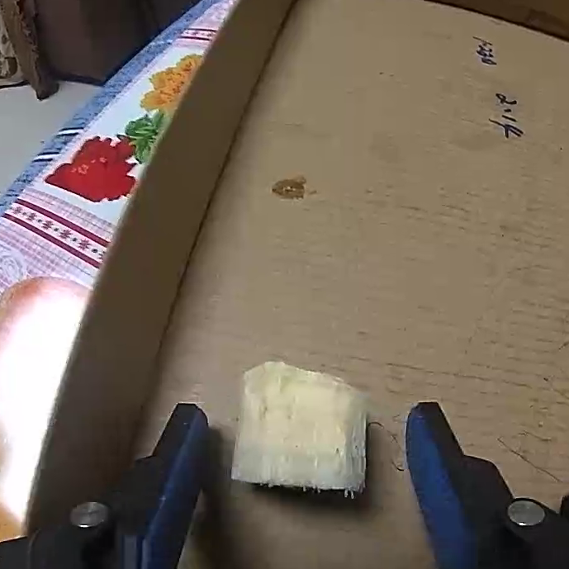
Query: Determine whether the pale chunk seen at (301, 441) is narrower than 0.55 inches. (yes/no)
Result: No.
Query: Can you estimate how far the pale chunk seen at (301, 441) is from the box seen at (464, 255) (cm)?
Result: About 8.8 centimetres, straight-line.
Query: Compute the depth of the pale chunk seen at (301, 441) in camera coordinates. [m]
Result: The camera is 0.101 metres from the pale chunk seen at (301, 441).
